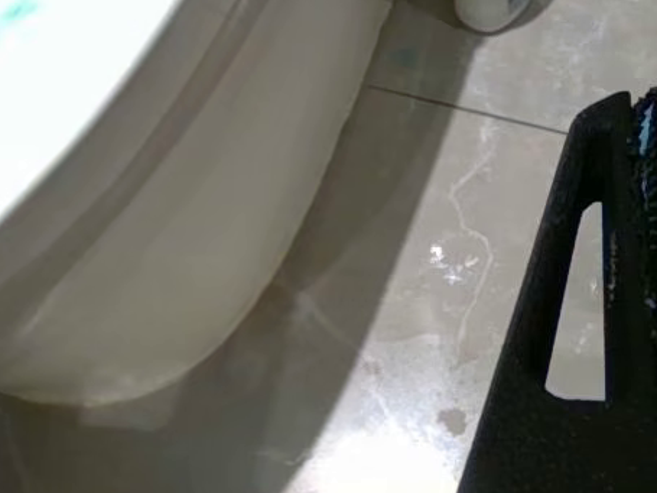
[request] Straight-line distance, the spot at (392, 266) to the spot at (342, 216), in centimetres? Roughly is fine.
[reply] 6 cm
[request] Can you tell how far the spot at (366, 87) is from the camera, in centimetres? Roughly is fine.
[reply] 83 cm
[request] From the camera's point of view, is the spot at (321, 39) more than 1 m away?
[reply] no
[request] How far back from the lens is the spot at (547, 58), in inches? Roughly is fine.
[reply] 32 in
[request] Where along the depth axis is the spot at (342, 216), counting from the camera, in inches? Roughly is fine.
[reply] 31 in
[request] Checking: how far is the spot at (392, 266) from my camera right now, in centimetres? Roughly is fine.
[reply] 76 cm
